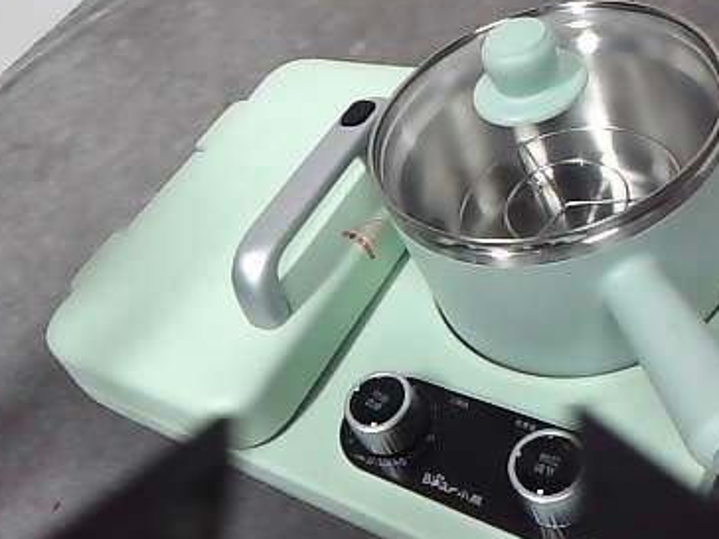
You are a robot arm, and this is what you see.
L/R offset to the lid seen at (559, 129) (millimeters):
right by 71
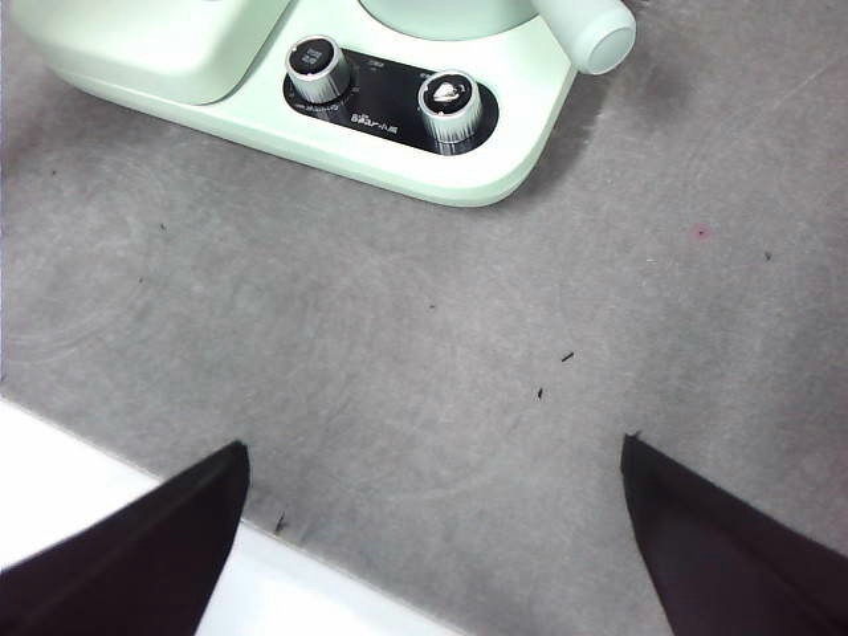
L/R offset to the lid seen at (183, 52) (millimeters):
left by 144
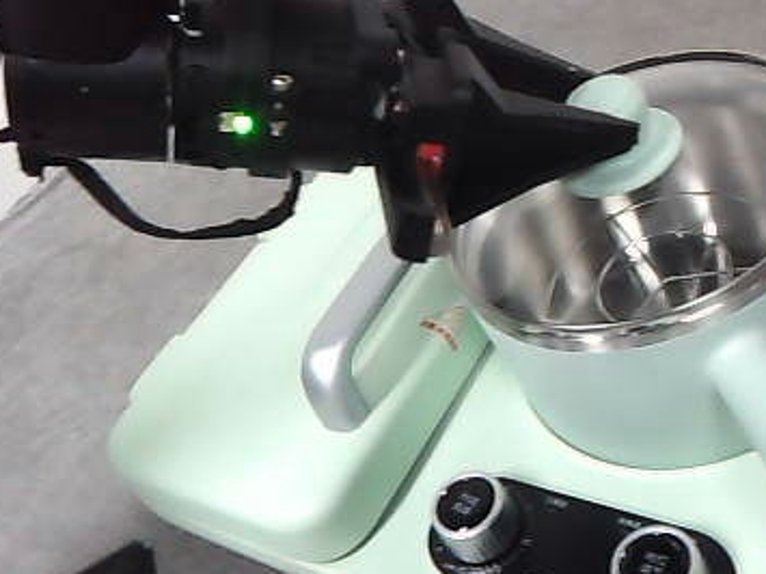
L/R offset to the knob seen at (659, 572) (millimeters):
right by 68
